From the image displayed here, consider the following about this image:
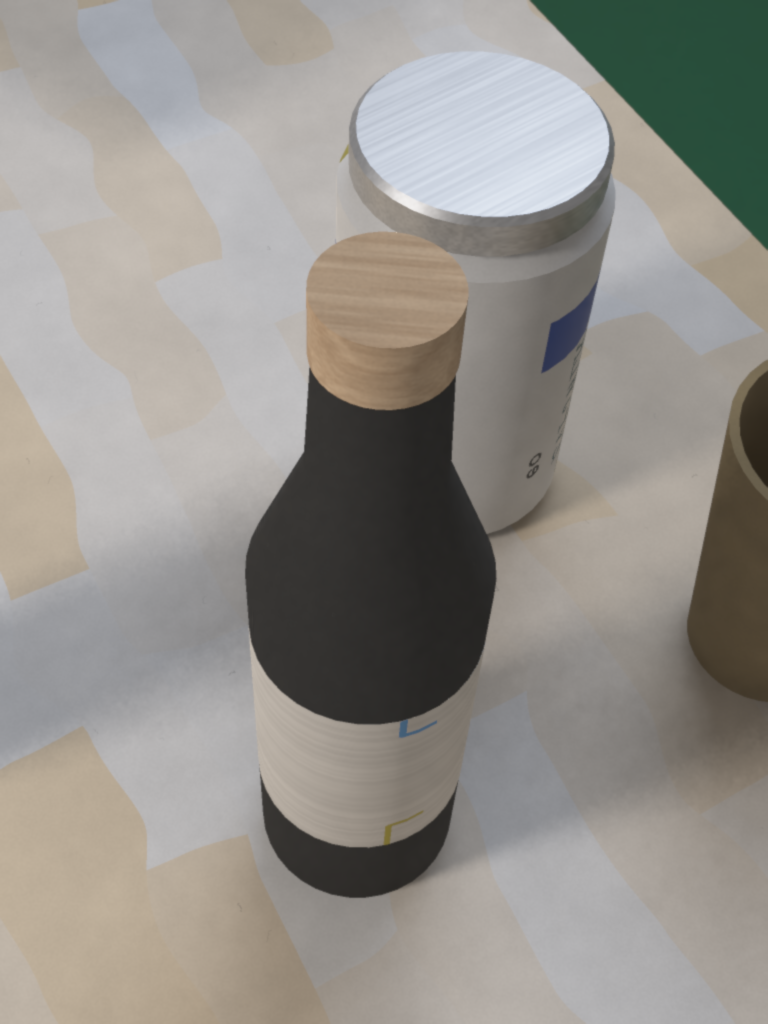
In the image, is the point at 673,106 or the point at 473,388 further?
the point at 673,106

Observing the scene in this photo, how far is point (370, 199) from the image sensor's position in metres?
0.397

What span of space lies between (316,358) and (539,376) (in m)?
0.188

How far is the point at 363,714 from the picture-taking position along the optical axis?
1.080ft

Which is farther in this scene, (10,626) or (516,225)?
(10,626)

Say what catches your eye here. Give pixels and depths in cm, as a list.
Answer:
- bottle (370, 579): 29.9 cm

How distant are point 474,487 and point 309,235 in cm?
17.5

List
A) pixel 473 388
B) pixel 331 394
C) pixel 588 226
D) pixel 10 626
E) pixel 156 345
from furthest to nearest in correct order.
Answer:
pixel 156 345
pixel 10 626
pixel 473 388
pixel 588 226
pixel 331 394

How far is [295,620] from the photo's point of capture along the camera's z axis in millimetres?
312

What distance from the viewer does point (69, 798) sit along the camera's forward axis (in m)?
0.442

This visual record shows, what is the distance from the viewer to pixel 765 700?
47.1cm

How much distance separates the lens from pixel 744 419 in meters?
0.421

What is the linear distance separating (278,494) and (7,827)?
182mm

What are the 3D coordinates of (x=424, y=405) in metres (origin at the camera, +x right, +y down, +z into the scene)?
(0.008, -0.020, 0.265)

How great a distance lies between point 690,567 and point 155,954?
0.750 feet

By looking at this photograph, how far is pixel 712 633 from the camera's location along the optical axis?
0.459 m

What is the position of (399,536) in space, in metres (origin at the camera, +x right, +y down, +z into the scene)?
(0.003, 0.005, 0.293)

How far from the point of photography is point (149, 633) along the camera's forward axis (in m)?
0.478
